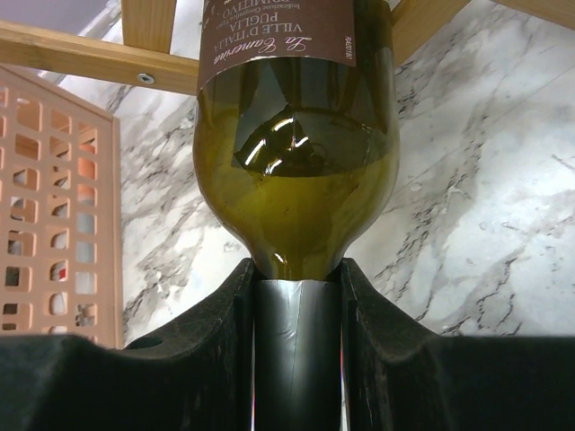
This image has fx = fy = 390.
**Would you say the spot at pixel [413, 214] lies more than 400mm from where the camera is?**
no

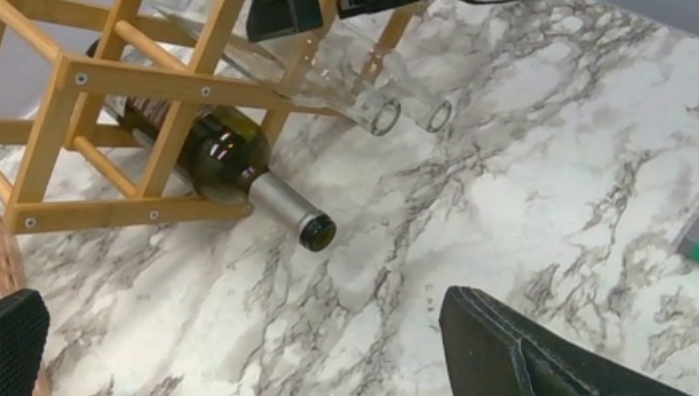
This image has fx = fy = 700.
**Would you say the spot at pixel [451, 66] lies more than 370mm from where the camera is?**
yes

